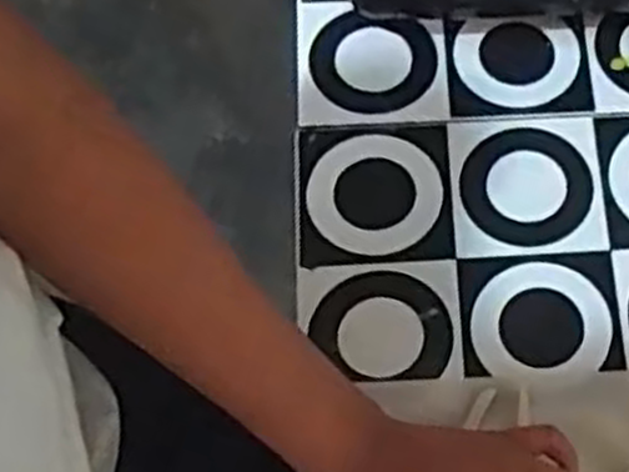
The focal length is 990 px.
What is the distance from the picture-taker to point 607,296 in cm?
60.3

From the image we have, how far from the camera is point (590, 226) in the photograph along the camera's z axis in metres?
0.623

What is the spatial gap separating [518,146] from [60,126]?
0.331 meters

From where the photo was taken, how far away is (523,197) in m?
0.635

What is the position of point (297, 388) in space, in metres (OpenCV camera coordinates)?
(-0.006, 0.073, 0.478)

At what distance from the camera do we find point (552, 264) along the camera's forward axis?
0.612 m

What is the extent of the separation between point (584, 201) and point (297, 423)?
265 millimetres

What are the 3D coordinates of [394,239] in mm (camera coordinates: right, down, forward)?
(53, 2, 631)

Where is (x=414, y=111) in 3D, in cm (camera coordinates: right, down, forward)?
(6.9, -8.3, 66.7)

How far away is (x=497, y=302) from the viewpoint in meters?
0.606

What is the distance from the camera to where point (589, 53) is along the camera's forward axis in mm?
675

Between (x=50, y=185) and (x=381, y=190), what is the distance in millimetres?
270

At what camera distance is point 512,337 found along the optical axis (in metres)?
0.597

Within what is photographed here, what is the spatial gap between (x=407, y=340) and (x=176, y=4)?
1275mm

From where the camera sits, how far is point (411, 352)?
601 millimetres

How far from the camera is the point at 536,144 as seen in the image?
651 mm
